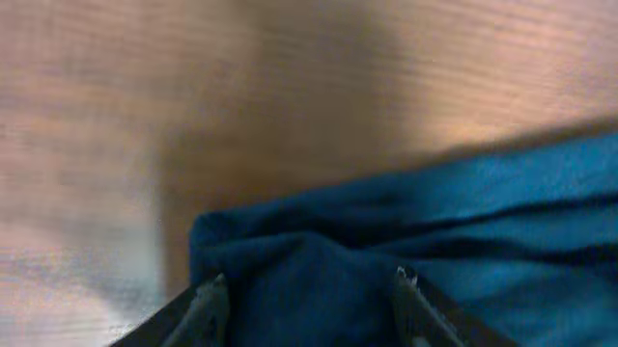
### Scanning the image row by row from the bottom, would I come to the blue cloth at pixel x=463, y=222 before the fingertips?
No.

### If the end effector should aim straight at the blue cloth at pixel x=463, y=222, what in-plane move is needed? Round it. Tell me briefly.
You'd go 6 centimeters to the right and 0 centimeters up.

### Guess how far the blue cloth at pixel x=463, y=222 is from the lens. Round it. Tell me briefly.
Close to 12 centimeters.

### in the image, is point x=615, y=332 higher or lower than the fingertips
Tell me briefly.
Point x=615, y=332 is lower in the image.

